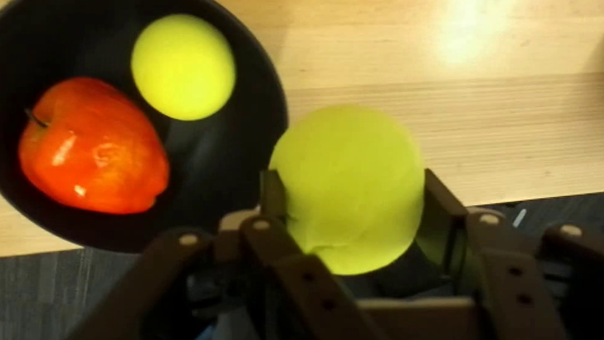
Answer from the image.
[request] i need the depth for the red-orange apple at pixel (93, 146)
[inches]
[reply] About 9.3 in.
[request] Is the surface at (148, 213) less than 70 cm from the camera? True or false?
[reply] true
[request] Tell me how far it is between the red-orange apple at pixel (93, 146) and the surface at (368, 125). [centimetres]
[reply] Somewhere around 15.9 cm.
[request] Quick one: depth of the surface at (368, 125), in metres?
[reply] 0.149 m or so.
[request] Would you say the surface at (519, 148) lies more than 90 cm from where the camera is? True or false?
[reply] false
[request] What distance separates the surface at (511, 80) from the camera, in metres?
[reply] That's 0.338 m.
